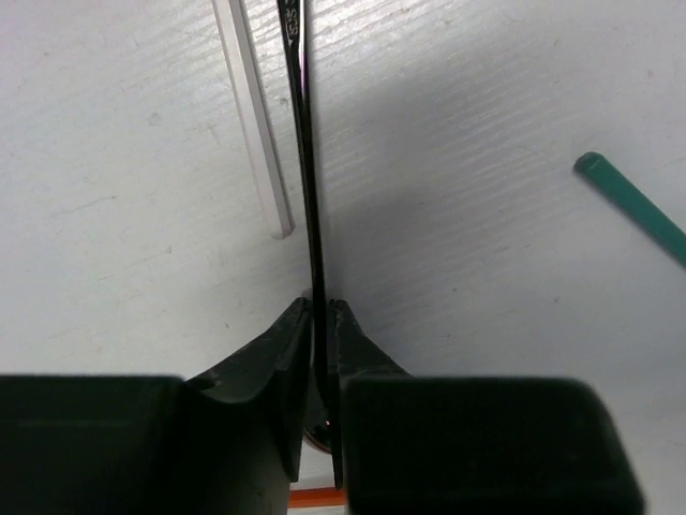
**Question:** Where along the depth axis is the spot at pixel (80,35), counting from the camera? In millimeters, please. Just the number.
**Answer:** 120

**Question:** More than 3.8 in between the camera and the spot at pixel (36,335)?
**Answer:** Yes

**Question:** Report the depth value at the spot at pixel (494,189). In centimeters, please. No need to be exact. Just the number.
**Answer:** 13

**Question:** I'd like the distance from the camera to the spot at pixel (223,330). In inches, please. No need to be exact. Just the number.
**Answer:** 6

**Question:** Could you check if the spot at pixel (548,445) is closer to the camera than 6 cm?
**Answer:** Yes

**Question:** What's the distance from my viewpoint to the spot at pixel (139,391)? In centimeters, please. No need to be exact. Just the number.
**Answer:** 4

